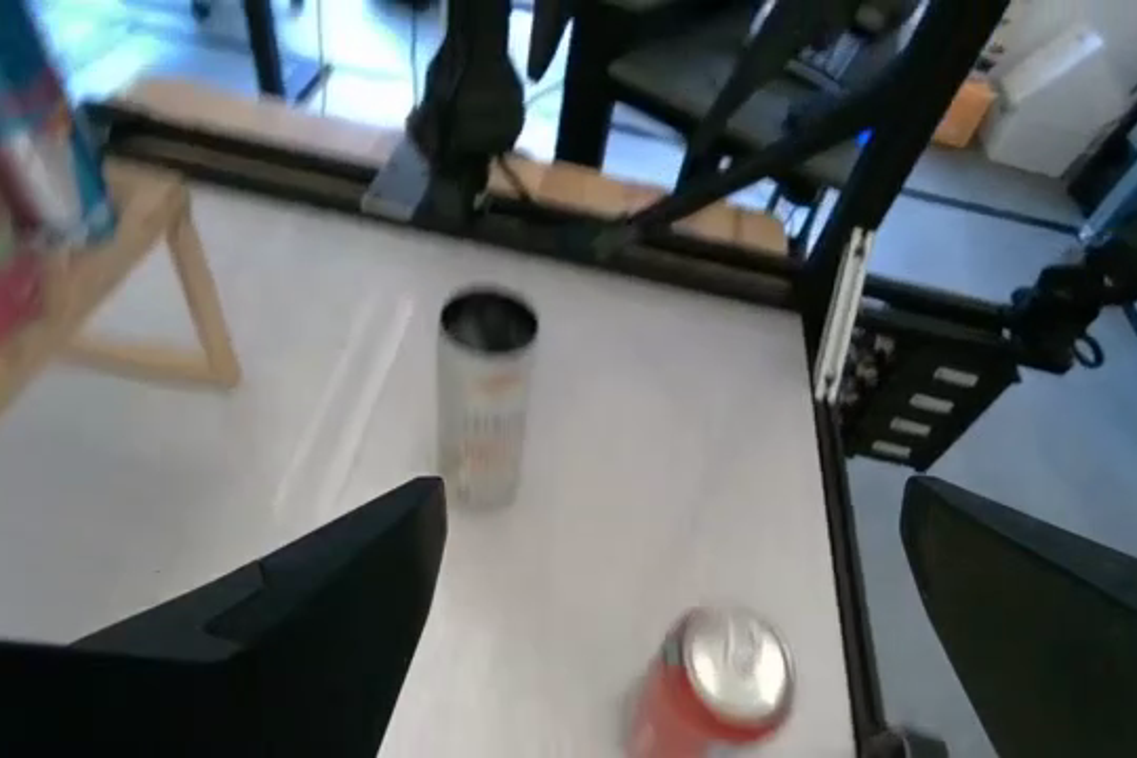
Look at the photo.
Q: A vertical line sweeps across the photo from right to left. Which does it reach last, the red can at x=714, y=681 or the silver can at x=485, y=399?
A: The silver can
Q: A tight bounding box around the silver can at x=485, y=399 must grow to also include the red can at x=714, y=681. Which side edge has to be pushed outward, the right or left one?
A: Right
